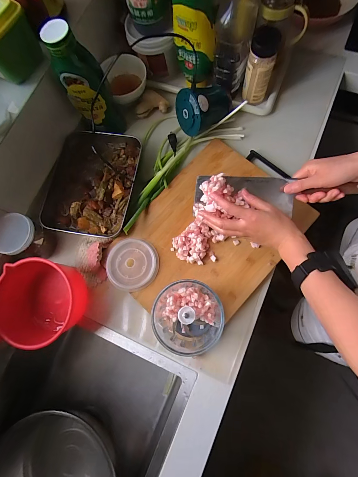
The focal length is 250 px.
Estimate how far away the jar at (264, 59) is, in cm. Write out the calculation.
Endpoints: (269, 25), (252, 105)
True size ≈ 18.4 cm
Apparent size = √((269 − 252)² + (105 − 25)²) = 82 px
Depth = focal length × true size / apparent size = 250 × 18.4 / 82 = 56.1 cm
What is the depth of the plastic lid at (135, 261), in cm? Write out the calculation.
Endpoints: (131, 238), (131, 292)
True size ≈ 11.7 cm
Apparent size = 292 − 238 = 54 px
Depth = focal length × true size / apparent size = 250 × 11.7 / 54 = 54.2 cm
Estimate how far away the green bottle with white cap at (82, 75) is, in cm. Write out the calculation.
Endpoints: (50, 19), (112, 133)
True size ≈ 27.3 cm
Apparent size = √((112 − 50)² + (133 − 19)²) = 130 px
Depth = focal length × true size / apparent size = 250 × 27.3 / 130 = 52.5 cm
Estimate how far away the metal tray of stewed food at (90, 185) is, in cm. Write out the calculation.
Endpoints: (103, 132), (80, 235)
True size ≈ 25.5 cm
Apparent size = √((103 − 80)² + (235 − 132)²) = 106 px
Depth = focal length × true size / apparent size = 250 × 25.5 / 106 = 60.1 cm
